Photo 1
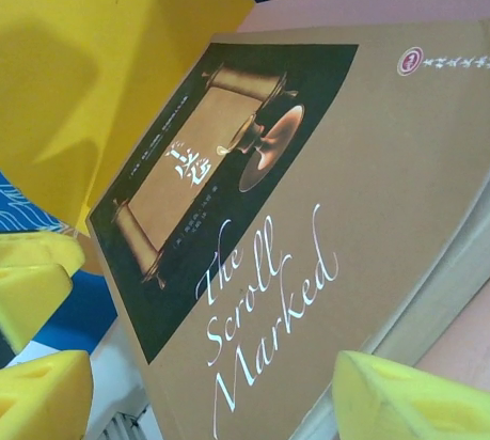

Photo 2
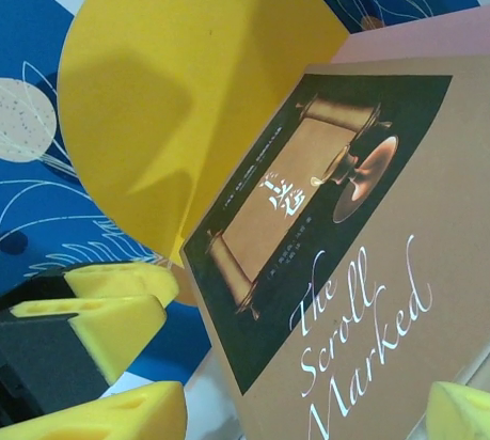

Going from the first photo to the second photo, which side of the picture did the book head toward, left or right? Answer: Right.
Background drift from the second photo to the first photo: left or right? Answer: Left.
